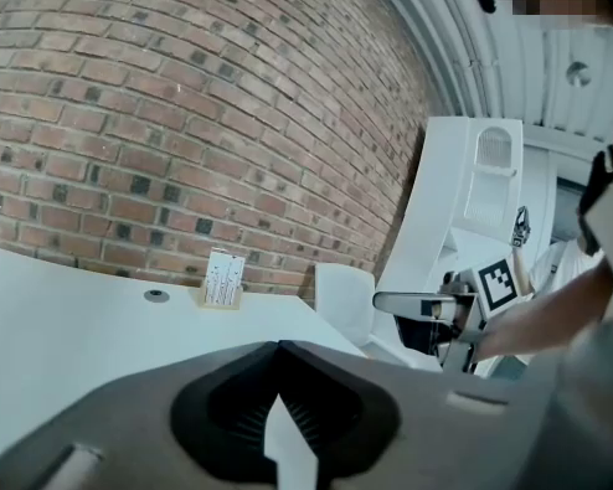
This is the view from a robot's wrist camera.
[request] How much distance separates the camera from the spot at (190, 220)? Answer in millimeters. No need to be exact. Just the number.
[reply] 420
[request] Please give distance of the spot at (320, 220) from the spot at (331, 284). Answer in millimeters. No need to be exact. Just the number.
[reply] 263
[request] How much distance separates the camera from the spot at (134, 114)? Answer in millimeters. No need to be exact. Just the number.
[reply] 263
